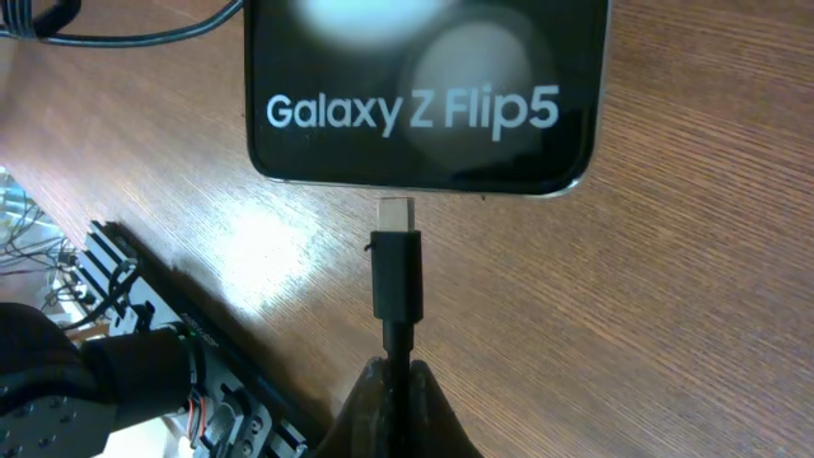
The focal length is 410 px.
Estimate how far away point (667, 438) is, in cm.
18.9
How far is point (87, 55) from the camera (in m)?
0.473
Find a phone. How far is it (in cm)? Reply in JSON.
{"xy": [427, 94], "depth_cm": 7.3}
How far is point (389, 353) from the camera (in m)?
0.087
